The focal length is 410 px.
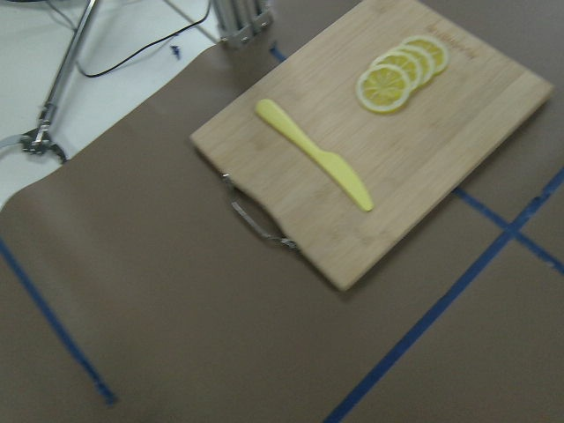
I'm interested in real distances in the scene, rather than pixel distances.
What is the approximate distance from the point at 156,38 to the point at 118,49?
65 millimetres

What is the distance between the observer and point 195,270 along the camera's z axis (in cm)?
42.4

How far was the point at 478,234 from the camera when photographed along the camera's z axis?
16.04 inches

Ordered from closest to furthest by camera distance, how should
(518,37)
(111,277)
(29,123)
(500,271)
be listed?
(500,271) → (111,277) → (518,37) → (29,123)

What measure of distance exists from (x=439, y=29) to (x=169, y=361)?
18.57 inches

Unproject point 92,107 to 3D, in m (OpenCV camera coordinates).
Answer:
(-0.293, -0.164, 0.634)

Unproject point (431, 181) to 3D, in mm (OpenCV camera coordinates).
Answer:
(151, -33, 415)

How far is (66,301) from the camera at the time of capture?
0.425 meters

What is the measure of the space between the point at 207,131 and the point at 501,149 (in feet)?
1.058

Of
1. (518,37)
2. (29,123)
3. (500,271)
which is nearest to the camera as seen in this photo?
(500,271)

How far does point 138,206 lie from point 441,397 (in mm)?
357

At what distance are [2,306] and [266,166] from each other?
0.317 meters

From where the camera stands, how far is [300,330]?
0.391m

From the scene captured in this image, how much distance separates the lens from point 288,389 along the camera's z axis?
37.4 cm

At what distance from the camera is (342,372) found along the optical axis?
375 millimetres

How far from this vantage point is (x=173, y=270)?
426 millimetres

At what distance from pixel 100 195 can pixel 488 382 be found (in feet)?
1.437

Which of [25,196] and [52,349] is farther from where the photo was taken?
[25,196]

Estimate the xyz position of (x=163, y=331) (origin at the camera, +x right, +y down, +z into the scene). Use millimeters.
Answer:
(-117, 116, 404)

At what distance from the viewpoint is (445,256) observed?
1.323 ft

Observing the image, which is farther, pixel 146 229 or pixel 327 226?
pixel 146 229

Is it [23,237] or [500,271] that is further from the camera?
[23,237]

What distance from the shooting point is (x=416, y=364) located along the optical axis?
37.1cm
